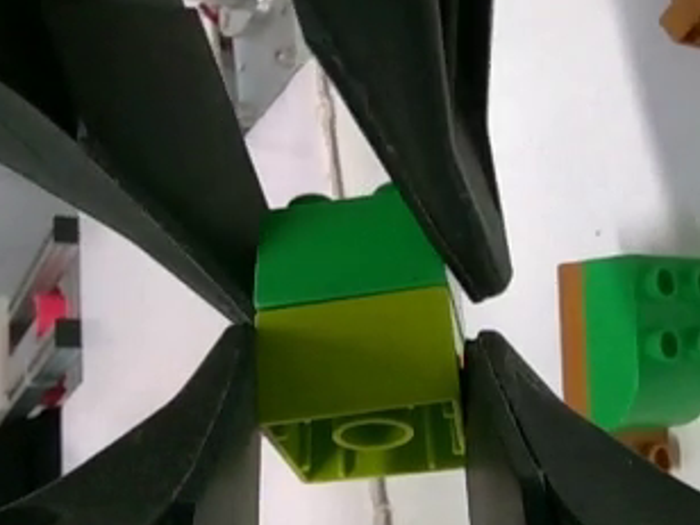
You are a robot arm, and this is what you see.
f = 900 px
What's the range from the camera to point (348, 32)? A rough figure will do.
Answer:
11 cm
nearer the camera? point (296, 330) or point (694, 403)
Answer:
point (296, 330)
From the camera, how far is point (321, 12)? A rough figure will do.
Answer:
10 cm
hey which is further back, point (53, 148) or point (296, 46)
Answer:
point (296, 46)
depth of point (401, 126)
A rough figure will do.
Answer:
12 cm
